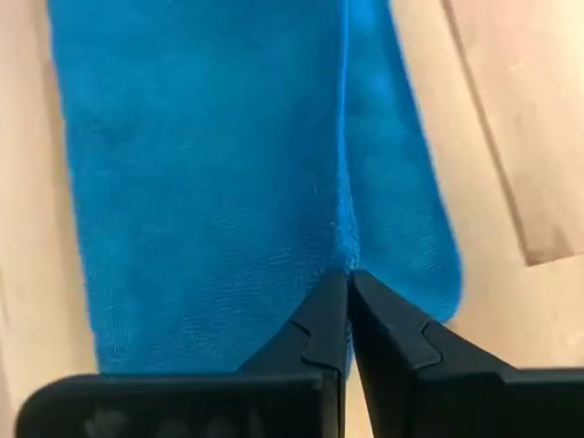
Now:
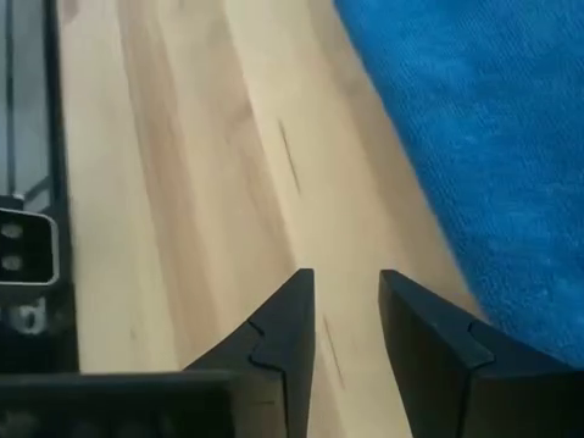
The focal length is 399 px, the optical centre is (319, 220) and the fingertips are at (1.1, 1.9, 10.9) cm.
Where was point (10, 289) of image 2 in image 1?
out of view
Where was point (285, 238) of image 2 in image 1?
out of view
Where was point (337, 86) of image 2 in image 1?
[37, 57]
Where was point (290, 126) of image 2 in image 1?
out of view
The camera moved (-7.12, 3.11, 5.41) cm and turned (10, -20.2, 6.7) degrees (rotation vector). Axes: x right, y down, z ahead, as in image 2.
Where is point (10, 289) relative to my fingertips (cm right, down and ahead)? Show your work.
Same point in image 1: out of view, so can't triangulate
Depth: about 19.7 cm
Right of the camera: about -15.5 cm
Down from the camera: about 3.5 cm
Offset = (right, down, depth) - fingertips = (-15.5, 3.5, 19.7) - (1.1, 1.9, 10.9) = (-16.6, 1.6, 8.8) cm
Between the fingers? no
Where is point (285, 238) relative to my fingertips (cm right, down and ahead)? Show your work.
Same point in image 1: out of view, so can't triangulate
Depth: about 16.6 cm
Right of the camera = (x - centre x) * depth / focal length = (285 - 319) * 16.6 / 399 = -1.4 cm
Down from the camera = (y - centre y) * depth / focal length = (238 - 220) * 16.6 / 399 = 0.7 cm
Offset = (right, down, depth) - fingertips = (-1.4, 0.7, 16.6) - (1.1, 1.9, 10.9) = (-2.5, -1.2, 5.7) cm
Between the fingers? no
